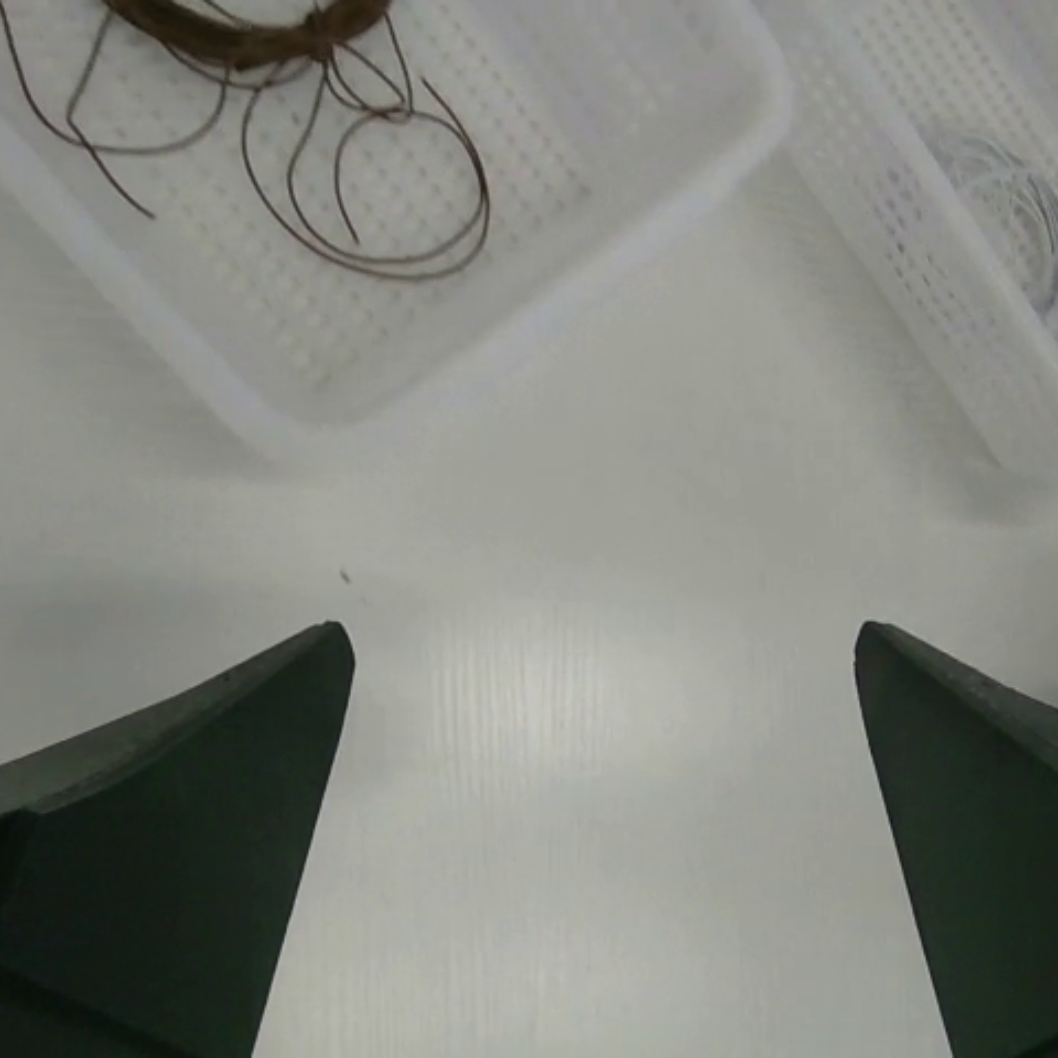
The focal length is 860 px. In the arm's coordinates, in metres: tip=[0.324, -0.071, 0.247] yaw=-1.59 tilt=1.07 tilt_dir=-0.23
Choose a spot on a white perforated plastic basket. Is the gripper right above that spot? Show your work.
White perforated plastic basket: pixel (616, 115)
Spot straight below the gripper: (378, 663)
Offset right in the picture ≈ 0.097 m
Offset up in the picture ≈ 0.258 m
Picture right, in the arm's axes = (cos(yaw), sin(yaw)) = (cos(-1.59), sin(-1.59)) = (-0.019, -1.000)
Picture up, in the arm's axes = (-sin(yaw), cos(yaw)) = (1.000, -0.019)
Move = offset right × picture right + offset up × picture up = 0.097 × (-0.019, -1.000) + 0.258 × (1.000, -0.019) = (0.256, -0.102) m
Goal = tip + move = (0.324, -0.071) + (0.256, -0.102) = (0.580, -0.173) m
Distance to move = √(0.256² + (-0.102)²) = 0.276 m
Lined up (within 0.02 m)? 0.276 ≥ 0.02, so no
